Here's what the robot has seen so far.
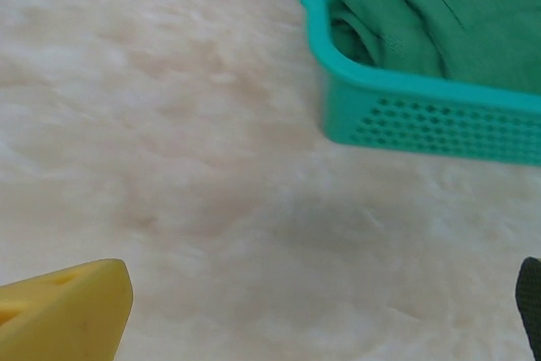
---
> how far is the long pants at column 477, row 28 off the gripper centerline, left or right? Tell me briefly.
It's 112 mm right.
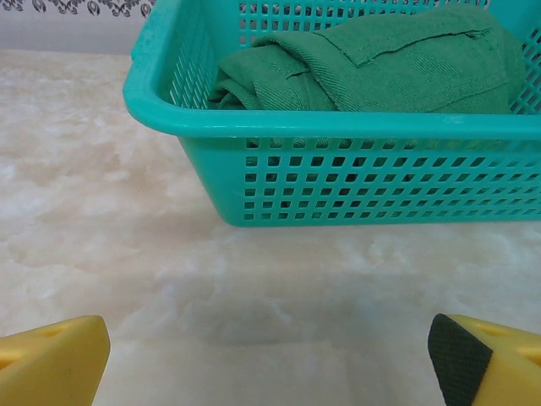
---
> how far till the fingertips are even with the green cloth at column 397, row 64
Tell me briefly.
157 mm from the fingertips.
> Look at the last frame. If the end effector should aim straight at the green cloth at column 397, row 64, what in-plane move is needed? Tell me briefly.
Adjust 80 mm right and 63 mm up.
